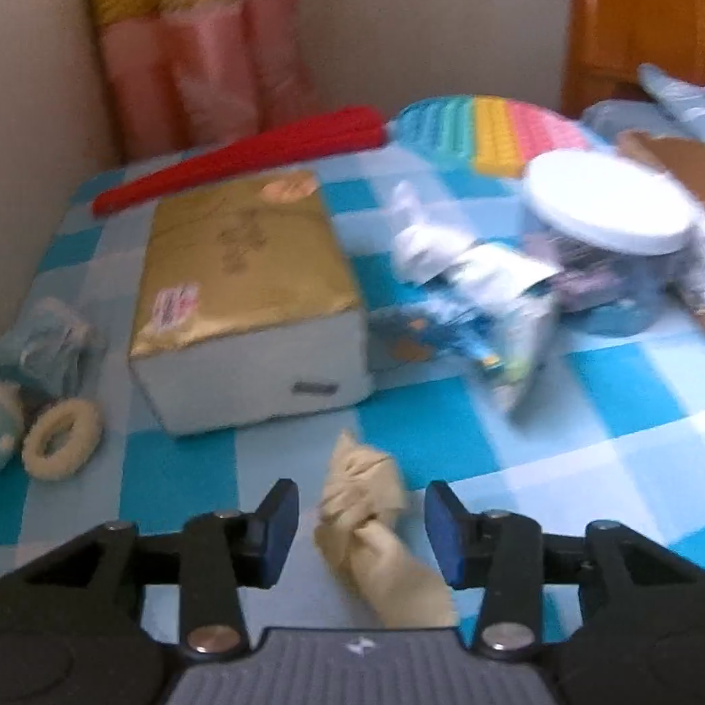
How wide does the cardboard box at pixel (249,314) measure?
0.095 metres
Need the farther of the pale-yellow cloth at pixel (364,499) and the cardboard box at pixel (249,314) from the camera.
the cardboard box
